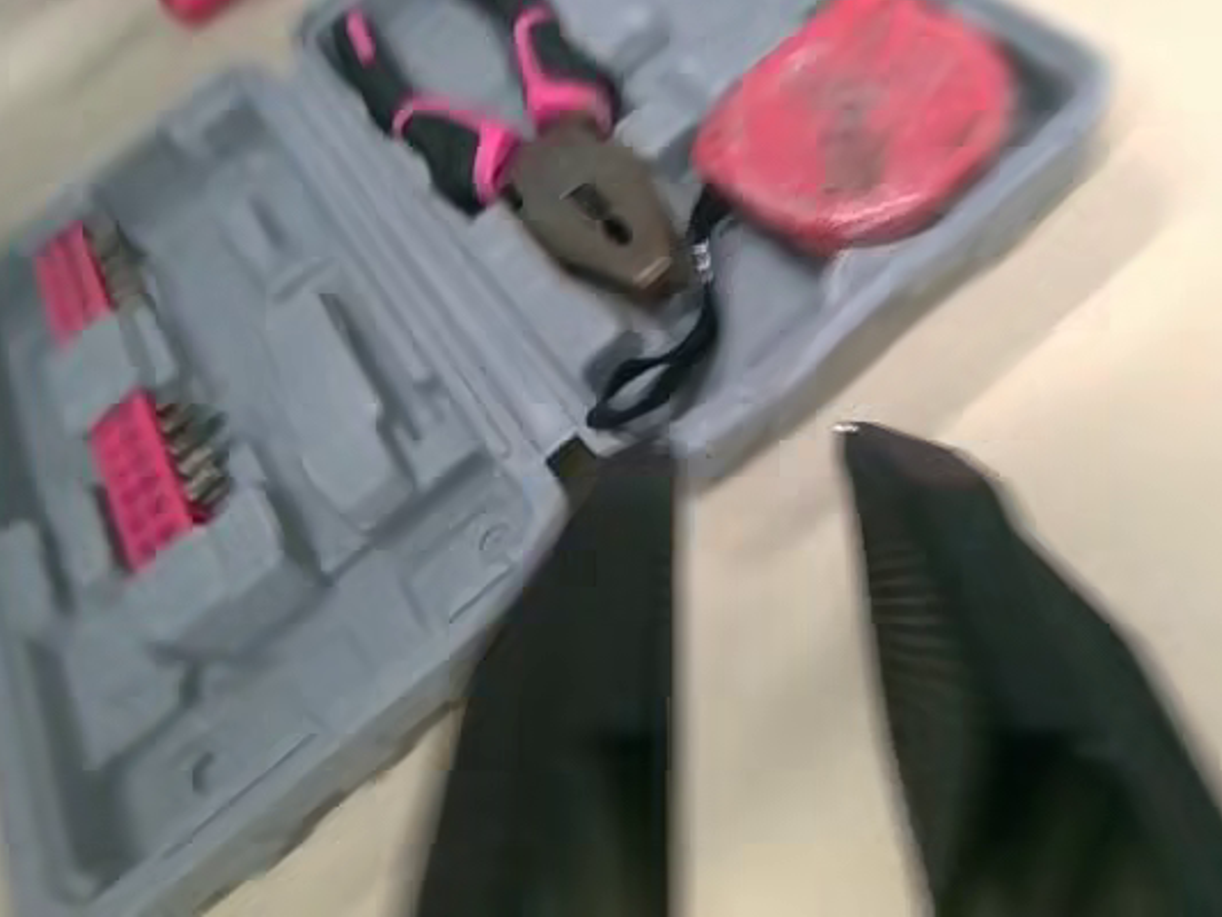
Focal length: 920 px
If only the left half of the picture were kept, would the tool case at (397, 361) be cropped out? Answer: no
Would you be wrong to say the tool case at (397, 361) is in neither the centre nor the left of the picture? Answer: yes
